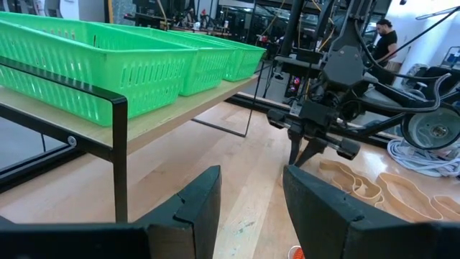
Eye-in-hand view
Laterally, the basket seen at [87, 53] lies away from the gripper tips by 10 cm left.
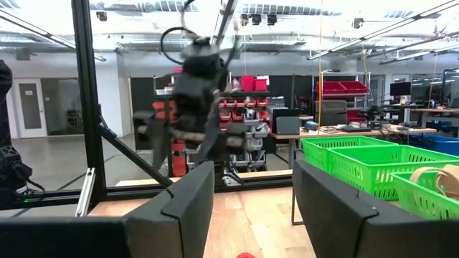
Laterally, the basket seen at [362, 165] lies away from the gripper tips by 17 cm right.
